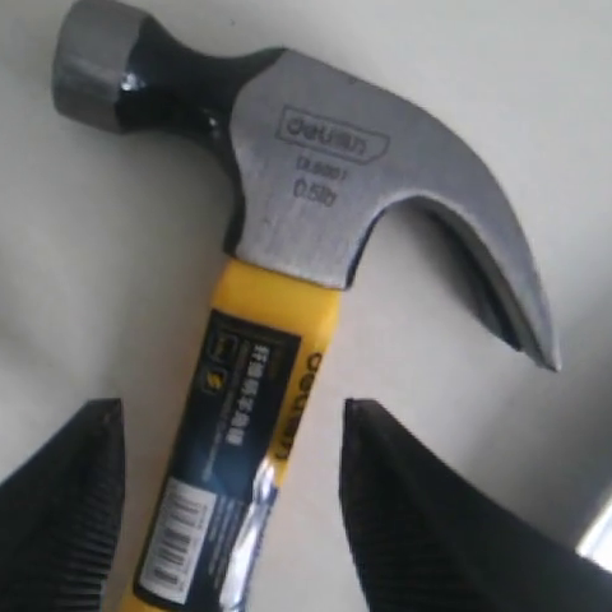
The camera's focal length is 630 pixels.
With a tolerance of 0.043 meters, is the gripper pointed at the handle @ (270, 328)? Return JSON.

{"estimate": true}

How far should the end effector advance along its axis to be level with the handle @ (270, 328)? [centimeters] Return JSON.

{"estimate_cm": 0.7}

